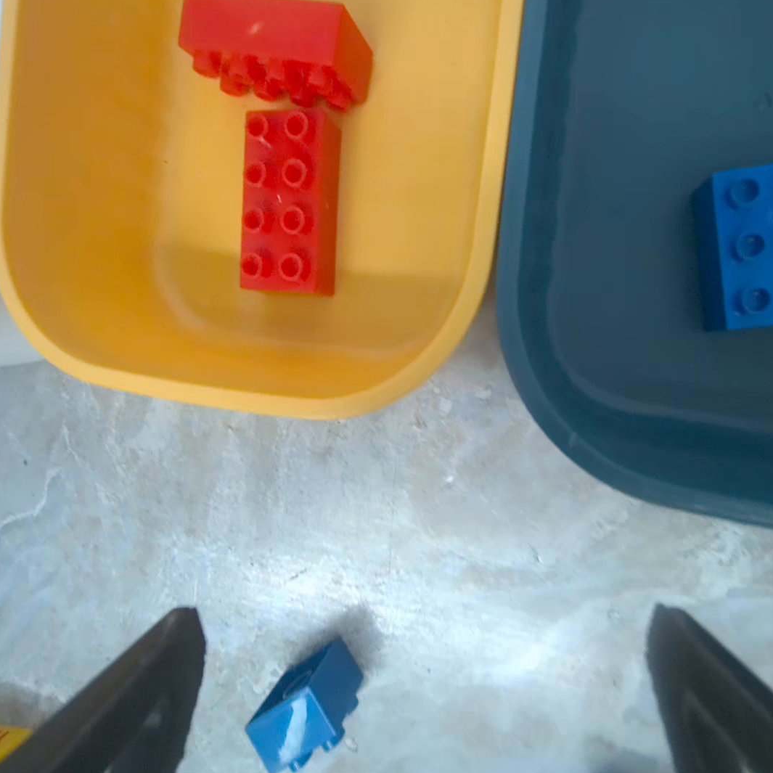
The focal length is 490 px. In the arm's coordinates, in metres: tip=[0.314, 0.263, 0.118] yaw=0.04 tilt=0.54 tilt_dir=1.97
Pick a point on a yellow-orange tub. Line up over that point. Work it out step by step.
Yellow-orange tub: pixel (116, 134)
Spot straight below the gripper: (475, 499)
Error right in the image ≈ -0.138 m
Error up in the image ≈ 0.136 m
Image right, in the arm's axes = (cos(yaw), sin(yaw)) = (cos(0.04), sin(0.04)) = (0.999, 0.040)
Image up, in the arm's axes = (-sin(yaw), cos(yaw)) = (-0.040, 0.999)
Move = error right × image right + error up × image up = -0.138 × (0.999, 0.040) + 0.136 × (-0.040, 0.999) = (-0.143, 0.130) m
New position = tip + move = (0.314, 0.263) + (-0.143, 0.130) = (0.171, 0.393) m
Distance to move = √((-0.143)² + 0.130²) = 0.193 m
Lined up before the move (within 0.02 m)? 0.193 ≥ 0.02, so no
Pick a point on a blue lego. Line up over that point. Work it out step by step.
Blue lego: pixel (764, 258)
Spot straight below the gripper: (475, 499)
Error right in the image ≈ 0.095 m
Error up in the image ≈ 0.081 m
Image right, in the arm's axes = (cos(yaw), sin(yaw)) = (cos(0.04), sin(0.04)) = (0.999, 0.040)
Image up, in the arm's axes = (-sin(yaw), cos(yaw)) = (-0.040, 0.999)
Move = error right × image right + error up × image up = 0.095 × (0.999, 0.040) + 0.081 × (-0.040, 0.999) = (0.092, 0.085) m
New position = tip + move = (0.314, 0.263) + (0.092, 0.085) = (0.406, 0.348) m
Distance to move = √(0.092² + 0.085²) = 0.125 m
Lined up before the move (within 0.02 m)? 0.125 ≥ 0.02, so no
